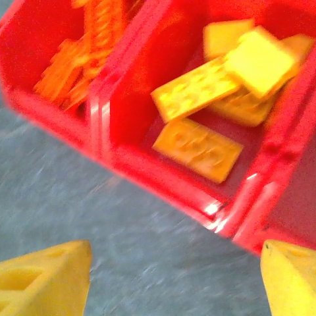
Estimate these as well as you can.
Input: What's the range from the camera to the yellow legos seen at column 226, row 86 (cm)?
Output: 20.1 centimeters
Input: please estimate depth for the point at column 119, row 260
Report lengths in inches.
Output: 8.9 inches
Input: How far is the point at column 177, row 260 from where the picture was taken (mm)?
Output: 213 millimeters
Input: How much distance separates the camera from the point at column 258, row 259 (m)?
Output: 0.198 meters
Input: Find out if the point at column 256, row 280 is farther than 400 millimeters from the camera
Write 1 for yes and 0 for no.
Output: 0
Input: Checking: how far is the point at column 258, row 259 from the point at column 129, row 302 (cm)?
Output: 11.1 centimeters
